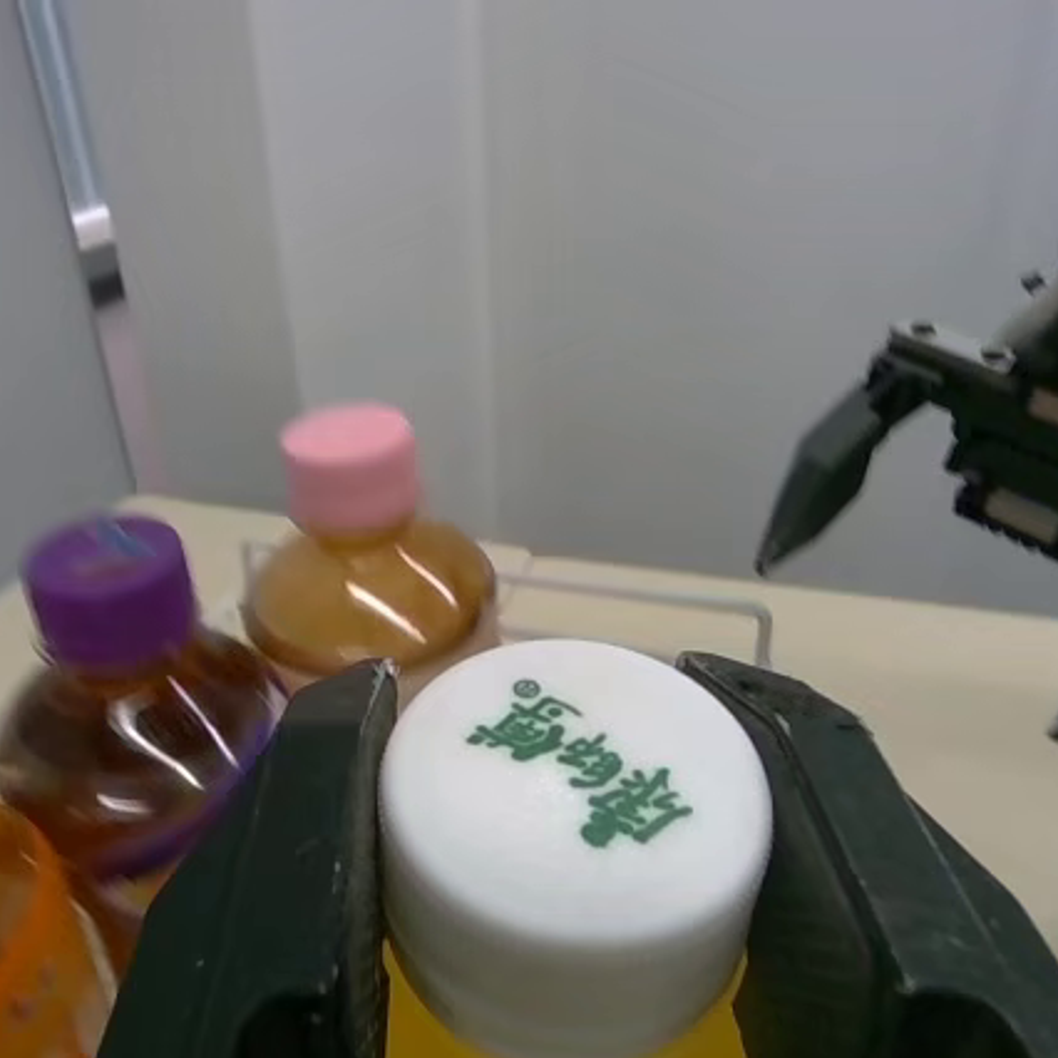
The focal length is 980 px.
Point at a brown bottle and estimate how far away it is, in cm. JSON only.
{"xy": [132, 738], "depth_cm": 19.2}
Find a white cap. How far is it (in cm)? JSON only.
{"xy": [579, 818], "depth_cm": 7.4}
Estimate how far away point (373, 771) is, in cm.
8.0
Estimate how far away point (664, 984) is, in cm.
7.0
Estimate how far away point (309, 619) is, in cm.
21.0
